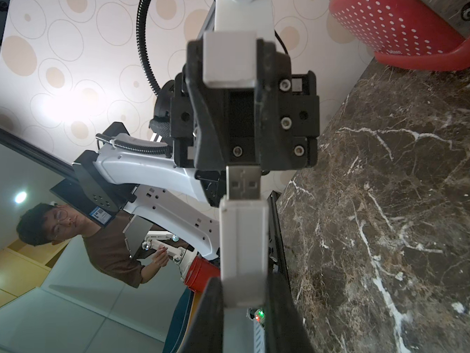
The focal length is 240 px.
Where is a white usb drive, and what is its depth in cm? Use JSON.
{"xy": [241, 235], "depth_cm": 8.8}
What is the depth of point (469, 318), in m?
0.201
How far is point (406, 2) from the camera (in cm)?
29.2
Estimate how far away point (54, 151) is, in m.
0.792
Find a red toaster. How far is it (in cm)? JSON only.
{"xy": [401, 28], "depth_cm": 33.2}
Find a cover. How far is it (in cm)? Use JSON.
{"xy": [228, 60], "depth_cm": 7.8}
